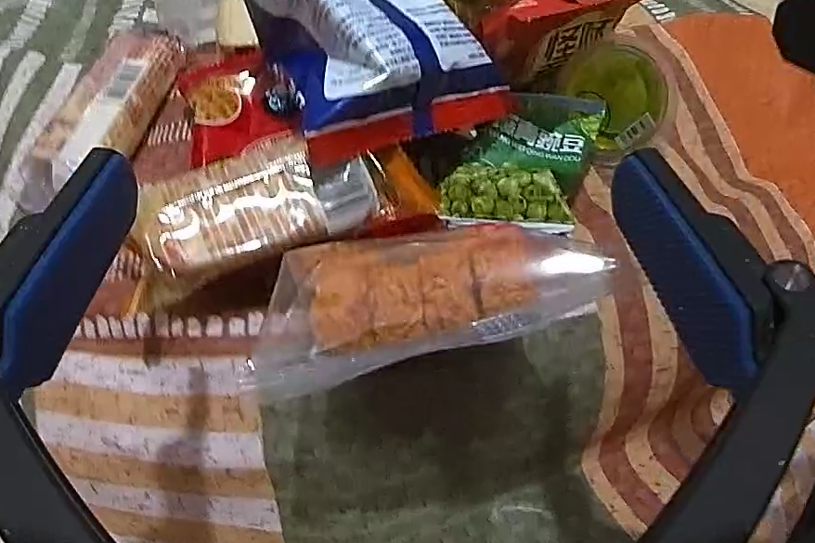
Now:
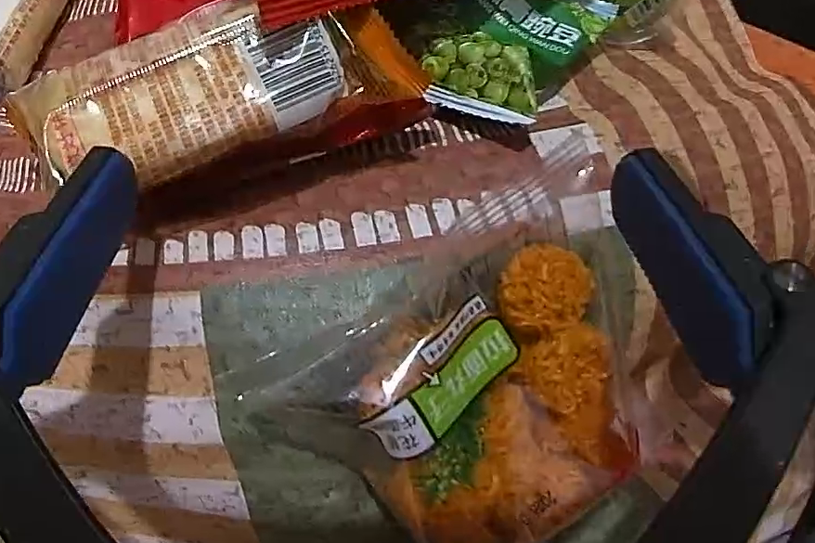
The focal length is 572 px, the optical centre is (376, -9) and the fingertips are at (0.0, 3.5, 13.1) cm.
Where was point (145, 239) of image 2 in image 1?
[215, 317]
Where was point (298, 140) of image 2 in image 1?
[342, 242]
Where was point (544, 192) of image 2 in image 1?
[539, 286]
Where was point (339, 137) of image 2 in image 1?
[373, 241]
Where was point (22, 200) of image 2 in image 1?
[126, 287]
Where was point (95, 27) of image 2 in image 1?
[171, 150]
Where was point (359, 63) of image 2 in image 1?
[388, 187]
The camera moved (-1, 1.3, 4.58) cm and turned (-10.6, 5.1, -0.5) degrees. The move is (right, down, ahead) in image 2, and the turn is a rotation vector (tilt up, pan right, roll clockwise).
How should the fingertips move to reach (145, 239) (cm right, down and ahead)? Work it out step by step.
Same point in image 1: (215, 317)
Lens distortion: too large to triangulate
Estimated depth ≈ 12.3 cm
Right of the camera ≈ -5.7 cm
Down from the camera ≈ 6.1 cm
Offset = (right, down, depth) - fingertips = (-5.7, 6.1, 12.3) - (0.0, 3.5, 13.1) = (-5.7, 2.6, -0.8) cm
Is that point where the fingertips would close? no
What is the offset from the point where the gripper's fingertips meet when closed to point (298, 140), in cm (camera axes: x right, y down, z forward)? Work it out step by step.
Same point in image 1: (342, 242)
Lens distortion: too large to triangulate
Estimated depth ≈ 13.1 cm
Right of the camera = (x - centre x) * depth / focal length = (298 - 376) * 13.1 / 572 = -1.8 cm
Down from the camera = (y - centre y) * depth / focal length = (140 - (-9)) * 13.1 / 572 = 3.4 cm
Offset = (right, down, depth) - fingertips = (-1.8, 3.4, 13.1) - (0.0, 3.5, 13.1) = (-1.8, -0.1, 0.0) cm
Is that point where the fingertips would close? yes
